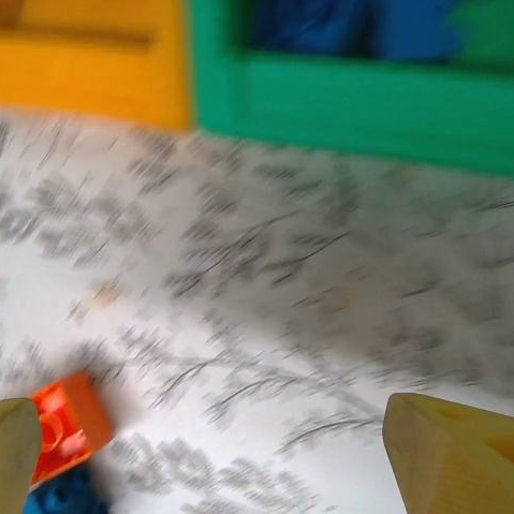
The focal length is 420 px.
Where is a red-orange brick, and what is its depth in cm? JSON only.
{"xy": [70, 423], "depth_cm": 16.4}
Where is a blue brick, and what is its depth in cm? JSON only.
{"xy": [65, 498], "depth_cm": 16.1}
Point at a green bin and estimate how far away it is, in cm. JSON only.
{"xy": [365, 96], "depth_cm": 12.4}
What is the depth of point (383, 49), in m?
0.131
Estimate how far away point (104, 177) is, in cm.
19.0
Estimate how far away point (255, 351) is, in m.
0.168
